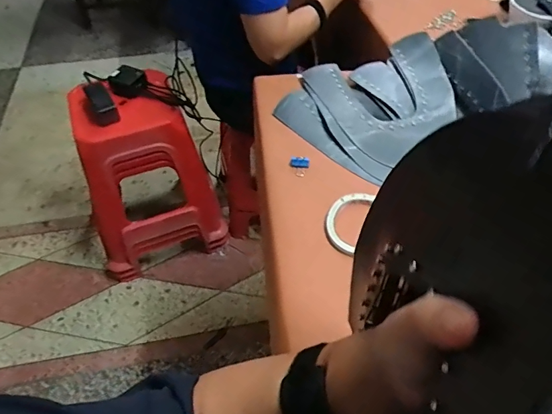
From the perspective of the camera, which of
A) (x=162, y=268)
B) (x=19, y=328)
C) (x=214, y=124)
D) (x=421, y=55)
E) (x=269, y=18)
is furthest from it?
(x=214, y=124)

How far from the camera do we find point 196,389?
0.331m

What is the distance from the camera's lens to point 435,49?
0.705 m

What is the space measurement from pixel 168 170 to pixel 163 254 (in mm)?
485

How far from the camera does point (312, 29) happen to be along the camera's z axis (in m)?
0.990

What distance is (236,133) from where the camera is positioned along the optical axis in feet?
4.677

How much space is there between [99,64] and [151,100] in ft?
4.590

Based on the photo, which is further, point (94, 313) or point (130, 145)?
point (94, 313)

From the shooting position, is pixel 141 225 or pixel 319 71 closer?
pixel 319 71

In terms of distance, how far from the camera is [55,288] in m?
1.382

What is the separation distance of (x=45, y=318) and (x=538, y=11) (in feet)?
4.765

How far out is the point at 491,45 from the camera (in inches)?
25.67

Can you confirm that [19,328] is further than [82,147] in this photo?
Yes

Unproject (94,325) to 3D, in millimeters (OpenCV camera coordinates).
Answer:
(-550, 359, 1325)

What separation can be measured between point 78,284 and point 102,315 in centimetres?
14.4

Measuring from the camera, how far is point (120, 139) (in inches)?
44.32

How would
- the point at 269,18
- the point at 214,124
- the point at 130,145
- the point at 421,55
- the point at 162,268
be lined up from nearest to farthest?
the point at 421,55
the point at 269,18
the point at 130,145
the point at 162,268
the point at 214,124

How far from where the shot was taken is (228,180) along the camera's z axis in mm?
1537

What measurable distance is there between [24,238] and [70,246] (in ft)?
0.480

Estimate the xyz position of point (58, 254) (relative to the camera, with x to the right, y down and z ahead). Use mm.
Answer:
(-730, 161, 1466)

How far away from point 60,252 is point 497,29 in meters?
1.402

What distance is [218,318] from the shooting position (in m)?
1.332

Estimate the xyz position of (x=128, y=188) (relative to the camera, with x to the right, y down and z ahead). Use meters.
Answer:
(-0.602, -0.075, 1.780)
